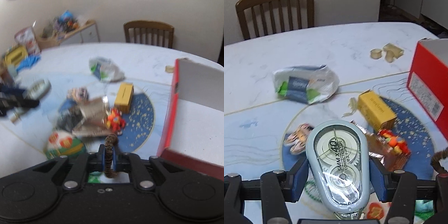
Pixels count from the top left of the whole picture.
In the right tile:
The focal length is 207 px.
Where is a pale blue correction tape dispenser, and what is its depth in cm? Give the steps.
Location: (339, 166)
Opposite edges: (312, 172), (369, 167)
Size in the image = sqrt((369 - 312)^2 + (172 - 167)^2) = 57 px
Real size: about 4.2 cm
Depth = focal length * real size / size in the image = 207 * 4.2 / 57 = 15.3 cm
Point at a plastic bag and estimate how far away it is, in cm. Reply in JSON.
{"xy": [306, 87], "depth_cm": 36.1}
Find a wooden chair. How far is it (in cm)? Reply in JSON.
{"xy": [276, 9], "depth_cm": 108.1}
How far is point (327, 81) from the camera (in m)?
0.37
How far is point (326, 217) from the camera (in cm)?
24.0
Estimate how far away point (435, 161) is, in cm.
24.9
